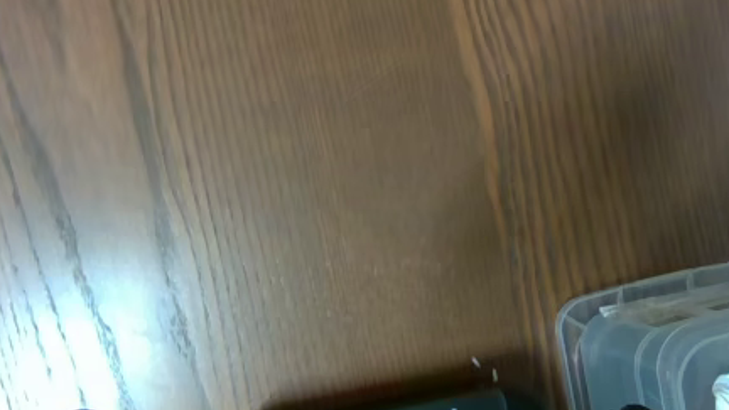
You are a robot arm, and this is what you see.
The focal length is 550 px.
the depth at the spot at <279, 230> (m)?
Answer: 0.320 m.
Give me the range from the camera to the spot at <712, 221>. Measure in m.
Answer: 0.345 m.
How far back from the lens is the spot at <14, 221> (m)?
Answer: 0.306 m.
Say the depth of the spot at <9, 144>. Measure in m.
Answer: 0.309 m.
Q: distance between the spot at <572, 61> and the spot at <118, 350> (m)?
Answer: 0.320 m.
